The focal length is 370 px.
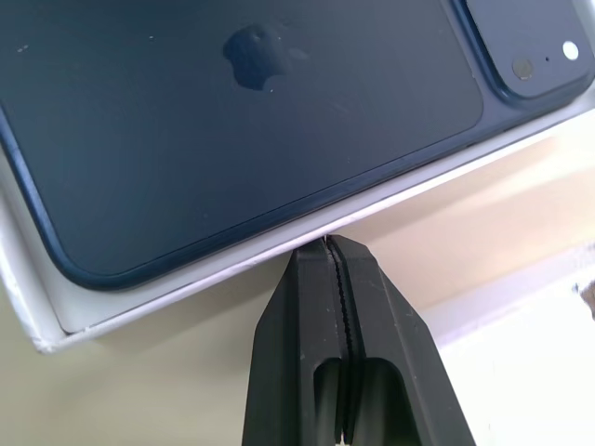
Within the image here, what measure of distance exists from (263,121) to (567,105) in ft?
0.289

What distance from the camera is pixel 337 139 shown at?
88 millimetres

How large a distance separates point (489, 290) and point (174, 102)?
0.363ft

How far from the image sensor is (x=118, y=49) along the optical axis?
8.2cm

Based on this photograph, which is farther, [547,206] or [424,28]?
[547,206]

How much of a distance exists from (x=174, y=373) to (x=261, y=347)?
1.87 inches

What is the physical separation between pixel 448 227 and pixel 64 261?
4.28 inches

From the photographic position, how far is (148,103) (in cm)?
8.3

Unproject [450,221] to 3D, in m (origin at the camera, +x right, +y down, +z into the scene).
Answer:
(0.052, 0.000, 0.120)

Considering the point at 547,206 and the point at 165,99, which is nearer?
the point at 165,99

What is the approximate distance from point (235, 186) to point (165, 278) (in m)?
0.027

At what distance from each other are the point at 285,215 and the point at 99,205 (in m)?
0.041

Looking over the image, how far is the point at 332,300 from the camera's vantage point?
0.223 feet

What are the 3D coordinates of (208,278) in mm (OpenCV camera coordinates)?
(-20, 13, 87)

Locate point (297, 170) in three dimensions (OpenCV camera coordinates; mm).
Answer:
(1, -12, 86)

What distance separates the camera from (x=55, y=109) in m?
0.080

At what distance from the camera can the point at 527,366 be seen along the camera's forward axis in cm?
11.9

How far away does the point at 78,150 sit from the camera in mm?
80

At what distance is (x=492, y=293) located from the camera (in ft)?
0.395

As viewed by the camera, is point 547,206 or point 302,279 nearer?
point 302,279

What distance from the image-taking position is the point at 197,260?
83 mm
